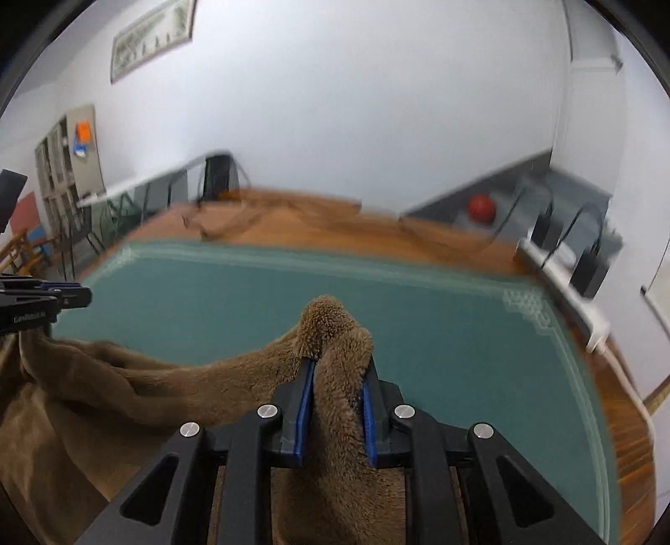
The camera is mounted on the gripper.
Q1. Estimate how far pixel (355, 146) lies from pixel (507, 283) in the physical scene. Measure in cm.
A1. 156.2 cm

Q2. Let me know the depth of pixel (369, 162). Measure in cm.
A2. 158.5 cm

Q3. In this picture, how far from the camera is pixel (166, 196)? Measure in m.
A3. 1.853 m

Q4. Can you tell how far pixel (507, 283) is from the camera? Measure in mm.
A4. 310 mm

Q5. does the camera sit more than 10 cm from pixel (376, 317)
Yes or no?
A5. Yes

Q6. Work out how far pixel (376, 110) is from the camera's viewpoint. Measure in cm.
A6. 134.2 cm

